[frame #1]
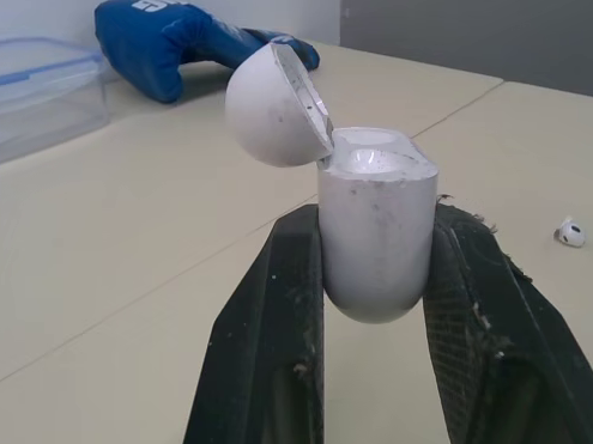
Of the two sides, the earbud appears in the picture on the right.
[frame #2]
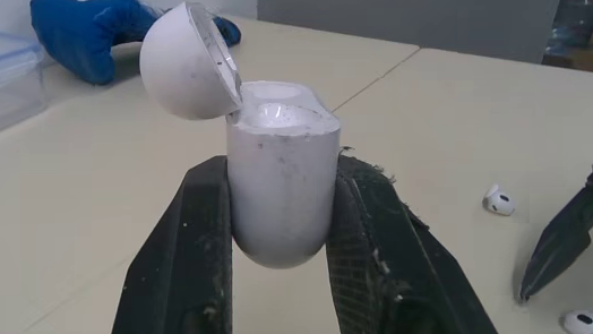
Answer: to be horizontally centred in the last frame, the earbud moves left.
